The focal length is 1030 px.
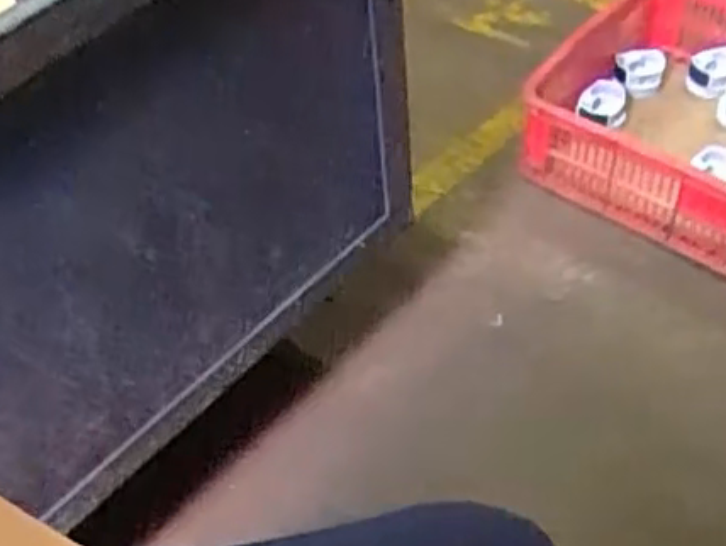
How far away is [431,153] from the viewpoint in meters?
1.533

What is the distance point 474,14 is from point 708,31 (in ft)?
1.235

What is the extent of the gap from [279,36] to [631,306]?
65.4 cm

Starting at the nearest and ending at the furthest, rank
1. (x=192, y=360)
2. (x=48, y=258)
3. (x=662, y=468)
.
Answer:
(x=48, y=258) < (x=192, y=360) < (x=662, y=468)

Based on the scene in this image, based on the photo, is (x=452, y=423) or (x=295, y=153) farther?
(x=452, y=423)

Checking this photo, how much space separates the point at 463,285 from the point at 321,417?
27.7cm

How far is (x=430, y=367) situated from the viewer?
1277mm

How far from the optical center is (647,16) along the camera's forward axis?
4.983 ft

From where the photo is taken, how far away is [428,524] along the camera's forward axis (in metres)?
0.585

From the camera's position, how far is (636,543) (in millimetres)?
1166

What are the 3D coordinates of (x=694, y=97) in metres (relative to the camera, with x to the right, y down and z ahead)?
(0.509, -0.269, 1.552)

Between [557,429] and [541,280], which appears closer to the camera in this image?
[557,429]

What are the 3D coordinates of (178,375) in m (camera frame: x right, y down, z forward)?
(-0.168, 0.094, 0.953)

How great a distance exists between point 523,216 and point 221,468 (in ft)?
1.765

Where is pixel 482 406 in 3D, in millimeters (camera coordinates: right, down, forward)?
(147, 163, 1253)

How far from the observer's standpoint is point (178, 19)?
27.87 inches

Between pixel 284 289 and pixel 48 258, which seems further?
pixel 284 289

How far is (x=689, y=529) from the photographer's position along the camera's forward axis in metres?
1.162

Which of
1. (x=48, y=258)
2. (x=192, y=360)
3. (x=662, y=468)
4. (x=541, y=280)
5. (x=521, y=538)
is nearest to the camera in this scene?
(x=521, y=538)

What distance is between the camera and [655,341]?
1.260m

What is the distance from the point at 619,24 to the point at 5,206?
1.118 metres

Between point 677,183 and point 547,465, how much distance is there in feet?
1.347

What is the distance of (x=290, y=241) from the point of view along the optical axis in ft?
3.402
